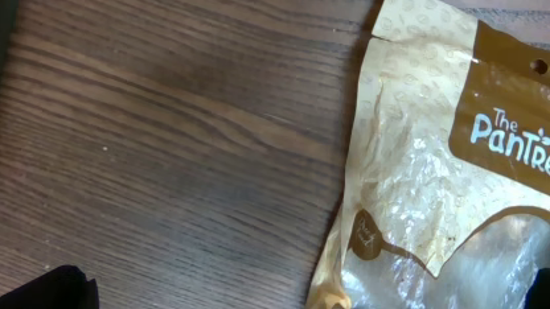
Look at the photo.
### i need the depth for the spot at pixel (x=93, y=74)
0.217 m

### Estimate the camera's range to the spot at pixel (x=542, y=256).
0.197 m

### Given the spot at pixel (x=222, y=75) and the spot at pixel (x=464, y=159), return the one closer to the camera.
the spot at pixel (x=464, y=159)

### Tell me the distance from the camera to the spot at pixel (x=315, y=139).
0.214 m

